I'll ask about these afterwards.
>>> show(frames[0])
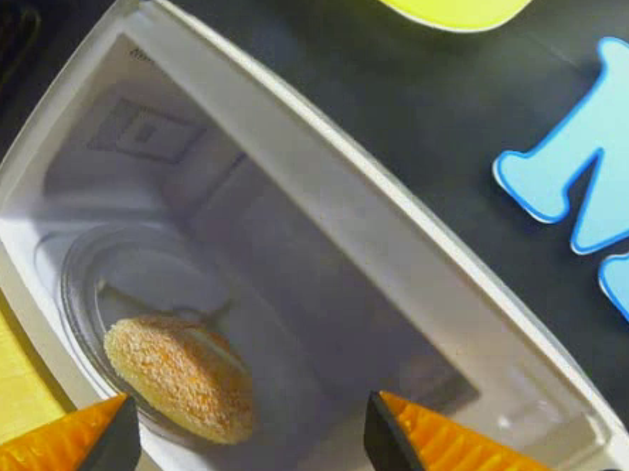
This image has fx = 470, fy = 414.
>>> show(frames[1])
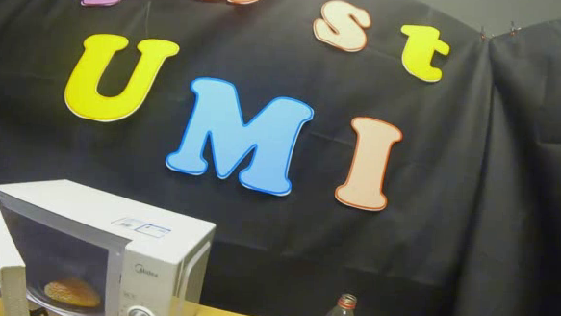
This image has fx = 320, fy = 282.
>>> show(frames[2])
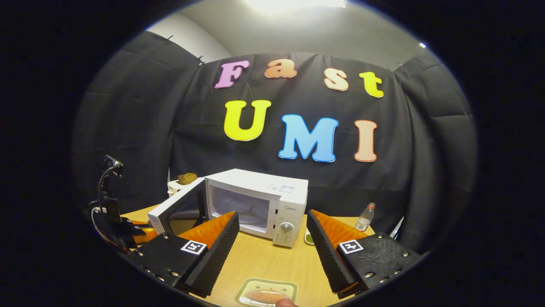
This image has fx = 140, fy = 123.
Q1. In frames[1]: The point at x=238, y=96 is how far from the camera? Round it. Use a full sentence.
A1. The depth of the point at x=238, y=96 is 0.86 m.

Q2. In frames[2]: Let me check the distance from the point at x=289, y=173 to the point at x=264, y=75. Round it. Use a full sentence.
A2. The direct distance between the point at x=289, y=173 and the point at x=264, y=75 works out to 0.85 m.

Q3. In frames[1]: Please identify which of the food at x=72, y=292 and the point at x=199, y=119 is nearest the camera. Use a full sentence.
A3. The nearer to the camera, of the food at x=72, y=292 and the point at x=199, y=119, is the food at x=72, y=292.

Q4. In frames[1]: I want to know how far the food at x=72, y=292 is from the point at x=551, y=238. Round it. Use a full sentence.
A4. The distance from the food at x=72, y=292 to the point at x=551, y=238 is 0.99 m.

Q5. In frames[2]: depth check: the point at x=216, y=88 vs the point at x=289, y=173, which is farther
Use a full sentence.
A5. Comparing the point at x=216, y=88 with the point at x=289, y=173, the object at greater depth is the point at x=216, y=88.

